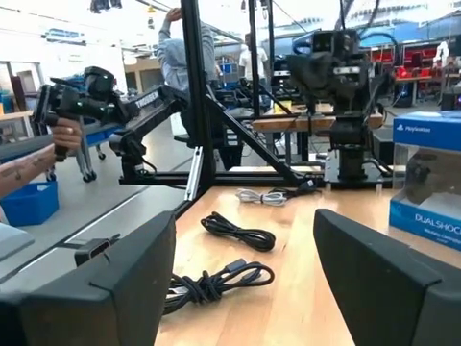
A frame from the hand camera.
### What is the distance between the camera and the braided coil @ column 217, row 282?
roughly 38.1 centimetres

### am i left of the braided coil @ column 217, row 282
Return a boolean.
false

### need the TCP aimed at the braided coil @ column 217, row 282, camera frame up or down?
down

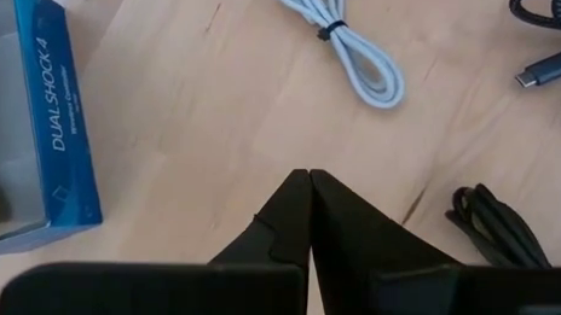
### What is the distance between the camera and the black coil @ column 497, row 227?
roughly 19.1 centimetres

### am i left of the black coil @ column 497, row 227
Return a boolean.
true

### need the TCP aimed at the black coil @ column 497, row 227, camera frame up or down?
down

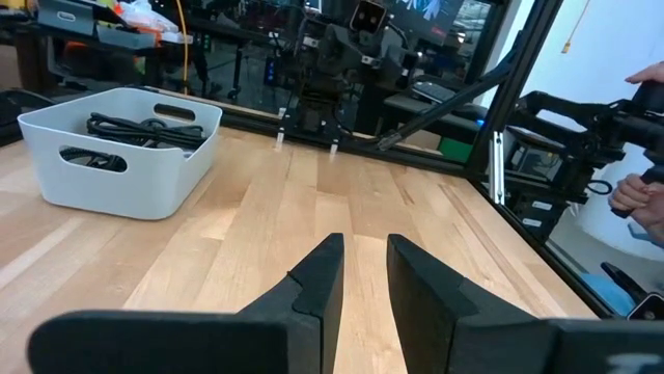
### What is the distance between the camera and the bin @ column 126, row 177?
roughly 32.3 centimetres

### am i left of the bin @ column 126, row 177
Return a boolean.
false

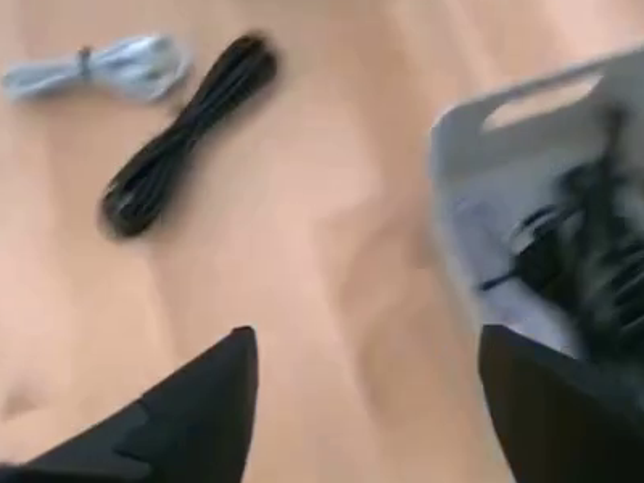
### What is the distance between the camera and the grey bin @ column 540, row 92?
roughly 23.5 centimetres

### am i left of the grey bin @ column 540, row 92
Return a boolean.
true

